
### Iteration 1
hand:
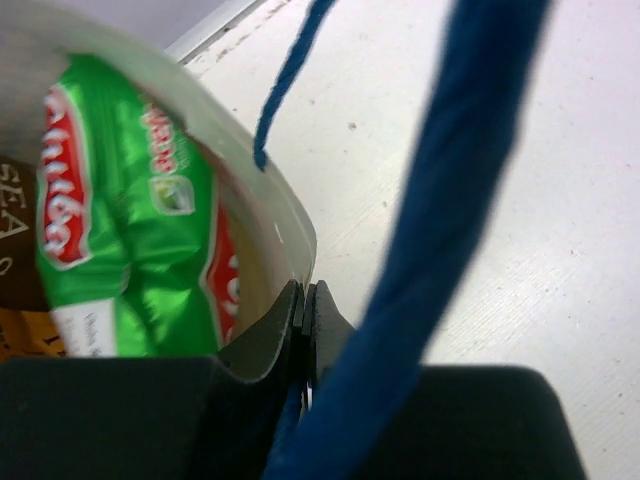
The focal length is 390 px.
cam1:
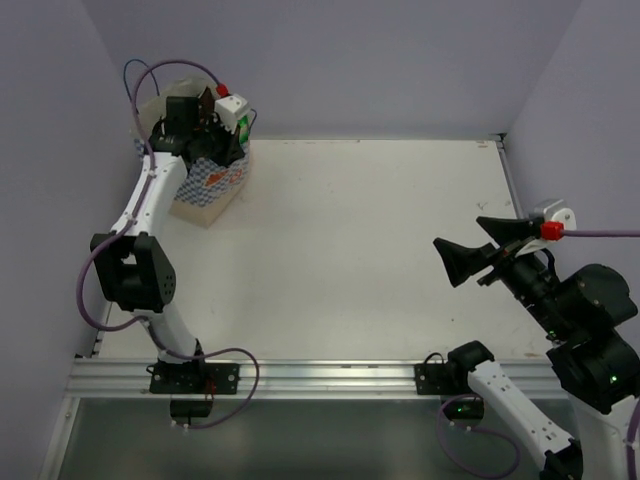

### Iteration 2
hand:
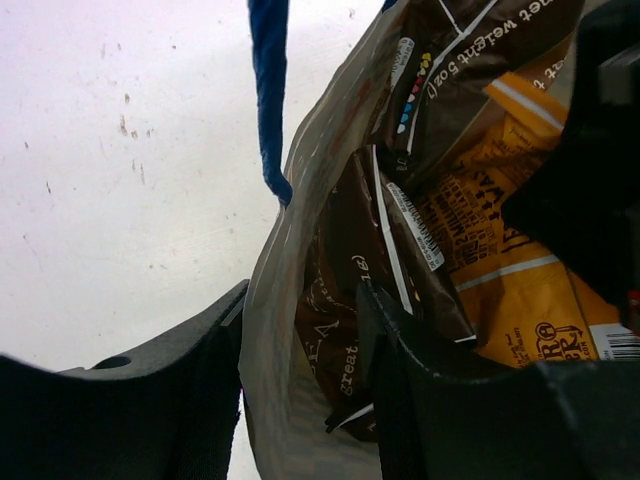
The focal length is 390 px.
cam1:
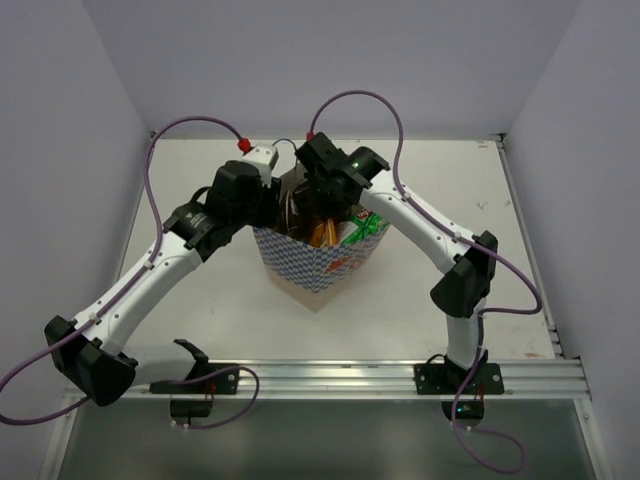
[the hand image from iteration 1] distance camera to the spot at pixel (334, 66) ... 38.8 cm.
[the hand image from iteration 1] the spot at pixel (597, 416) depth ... 35.0 cm.
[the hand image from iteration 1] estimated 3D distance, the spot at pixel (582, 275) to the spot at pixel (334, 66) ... 31.3 cm.
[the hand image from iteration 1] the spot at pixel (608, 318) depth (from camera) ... 35.9 cm.
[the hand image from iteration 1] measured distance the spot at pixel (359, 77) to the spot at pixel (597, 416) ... 38.8 cm.
